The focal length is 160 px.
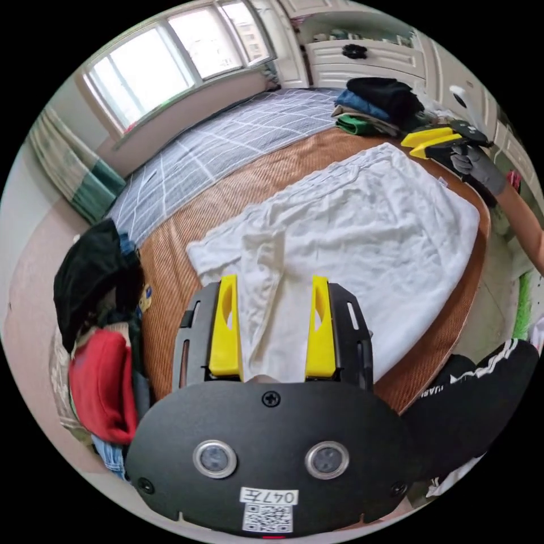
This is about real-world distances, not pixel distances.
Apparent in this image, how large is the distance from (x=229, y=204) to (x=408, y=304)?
31.07 inches

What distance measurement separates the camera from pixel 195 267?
1.841 ft

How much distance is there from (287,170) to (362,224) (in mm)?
476

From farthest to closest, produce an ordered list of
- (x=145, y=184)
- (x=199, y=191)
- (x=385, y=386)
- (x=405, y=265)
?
(x=145, y=184) → (x=199, y=191) → (x=405, y=265) → (x=385, y=386)

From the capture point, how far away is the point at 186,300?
0.510m

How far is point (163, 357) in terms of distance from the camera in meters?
0.455

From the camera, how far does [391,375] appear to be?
0.293 metres

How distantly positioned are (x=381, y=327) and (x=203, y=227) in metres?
0.760

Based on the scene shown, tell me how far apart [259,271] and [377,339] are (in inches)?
15.44

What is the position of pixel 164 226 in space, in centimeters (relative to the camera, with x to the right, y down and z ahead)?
(-61.9, -28.1, 75.4)

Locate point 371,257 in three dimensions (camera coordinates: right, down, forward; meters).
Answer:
(0.302, -0.059, 0.441)

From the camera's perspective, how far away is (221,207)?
0.688 meters

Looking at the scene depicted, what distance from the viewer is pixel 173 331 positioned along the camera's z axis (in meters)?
0.488

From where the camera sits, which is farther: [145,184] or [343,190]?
[145,184]

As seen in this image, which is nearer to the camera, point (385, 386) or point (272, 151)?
point (385, 386)

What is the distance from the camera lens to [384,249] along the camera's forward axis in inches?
17.21

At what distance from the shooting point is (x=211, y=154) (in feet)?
3.433

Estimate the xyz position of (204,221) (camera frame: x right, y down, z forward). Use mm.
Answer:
(-320, -253, 675)

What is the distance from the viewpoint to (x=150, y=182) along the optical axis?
1.251 meters

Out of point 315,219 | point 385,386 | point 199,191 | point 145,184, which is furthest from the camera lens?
point 145,184

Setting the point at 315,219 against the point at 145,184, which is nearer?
the point at 315,219

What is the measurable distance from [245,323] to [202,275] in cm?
24.3

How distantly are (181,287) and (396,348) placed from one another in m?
0.726
